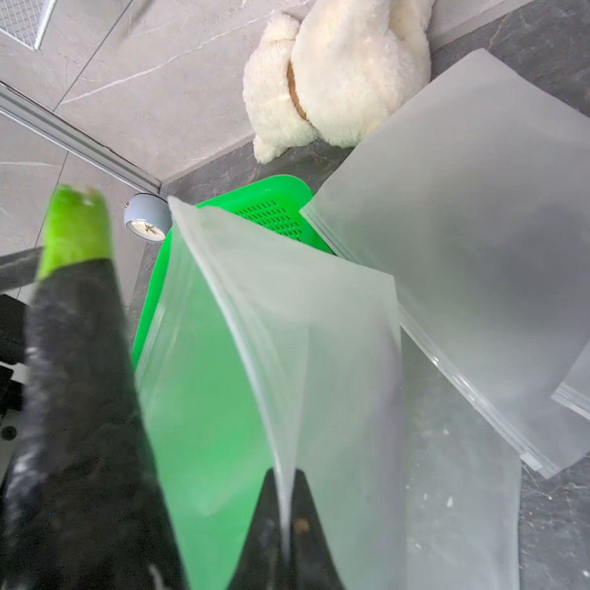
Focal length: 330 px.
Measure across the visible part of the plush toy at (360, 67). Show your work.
True size ~ 21.9 cm
Edge pixels: (243, 90), (429, 55)
Size in the image = sqrt((429 - 243)**2 + (90 - 55)**2) = 189 px
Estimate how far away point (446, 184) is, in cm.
23.7
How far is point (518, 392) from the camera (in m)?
0.220
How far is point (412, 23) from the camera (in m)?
0.325
